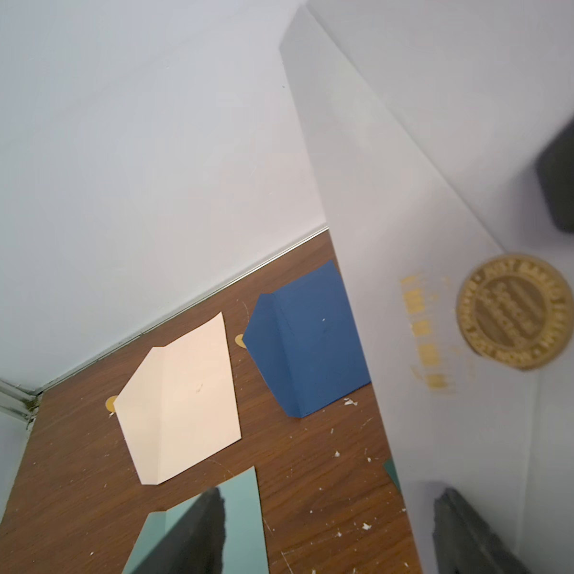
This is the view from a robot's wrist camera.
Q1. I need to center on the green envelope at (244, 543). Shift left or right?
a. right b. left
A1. b. left

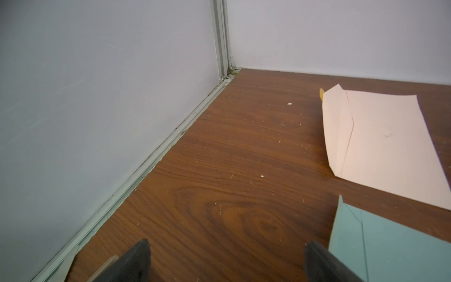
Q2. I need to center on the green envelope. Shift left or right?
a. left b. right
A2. b. right

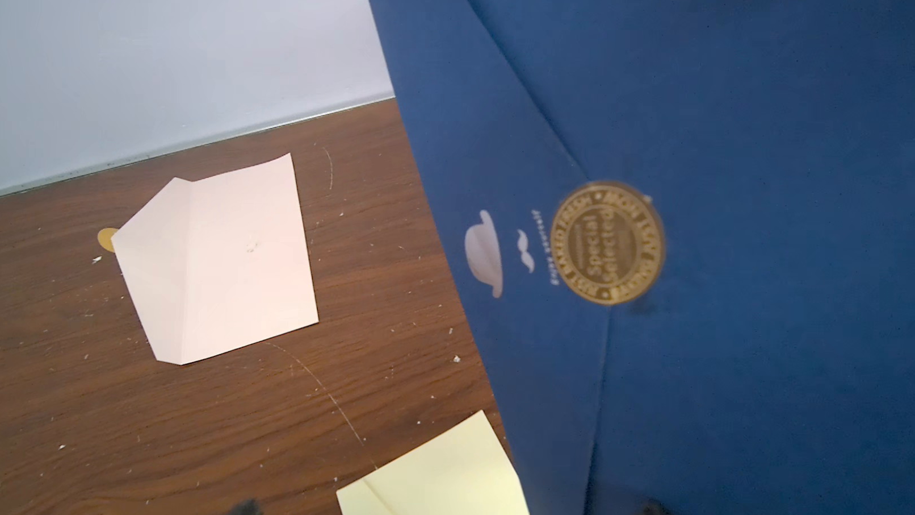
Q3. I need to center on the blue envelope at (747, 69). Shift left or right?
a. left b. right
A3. b. right

